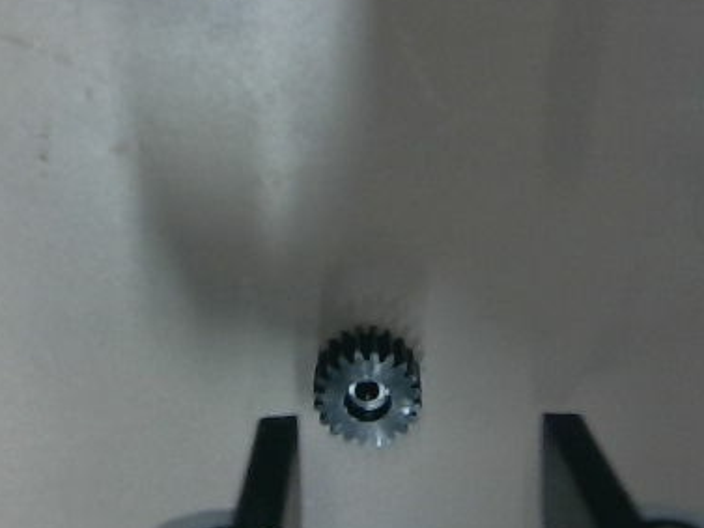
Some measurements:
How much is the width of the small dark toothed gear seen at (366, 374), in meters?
0.021 meters
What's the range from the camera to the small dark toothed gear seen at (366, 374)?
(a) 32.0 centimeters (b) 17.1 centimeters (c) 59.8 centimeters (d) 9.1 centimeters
b
